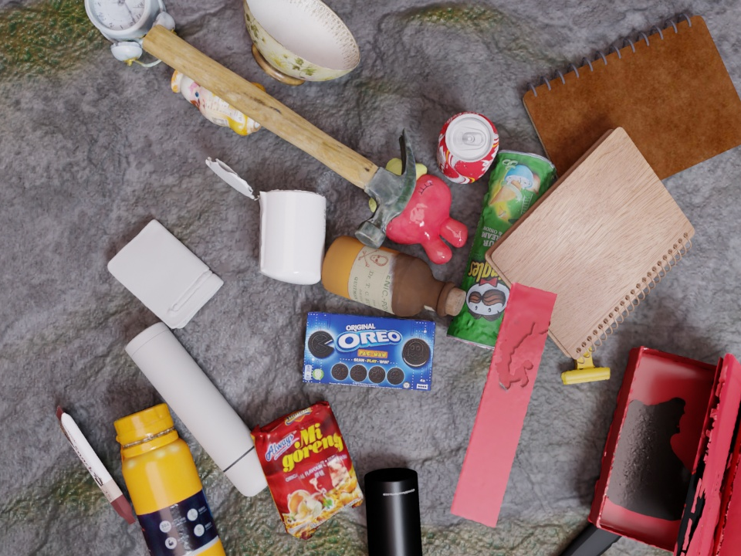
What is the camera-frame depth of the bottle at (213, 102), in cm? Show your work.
Edges: (171, 78), (252, 133)
Physical span parallel to the image plane ≈ 11.4 cm
Span in the image = √((252 − 171)² + (133 − 78)²) = 98 px
Focal length ≈ 710 px
Depth = focal length × physical span ÷ span in the image = 710 × 11.4 ÷ 98 = 82.6 cm
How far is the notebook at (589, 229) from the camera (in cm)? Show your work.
Edges: (640, 153), (509, 286)
Physical span parallel to the image plane ≈ 20.6 cm
Span in the image = √((640 − 509)² + (286 − 153)²) = 187 px
Depth = focal length × physical span ÷ span in the image = 710 × 20.6 ÷ 187 = 78.2 cm
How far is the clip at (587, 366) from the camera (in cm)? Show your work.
Edges: (561, 375), (610, 368)
Physical span parallel to the image plane ≈ 5.7 cm
Span in the image = √((610 − 561)² + (375 − 368)²) = 49 px
Depth = focal length × physical span ÷ span in the image = 710 × 5.7 ÷ 49 = 82.6 cm
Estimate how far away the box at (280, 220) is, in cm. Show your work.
Edges: (206, 163), (326, 204)
Physical span parallel to the image plane ≈ 14.3 cm
Span in the image = √((326 − 206)² + (204 − 163)²) = 127 px
Depth = focal length × physical span ÷ span in the image = 710 × 14.3 ÷ 127 = 79.9 cm
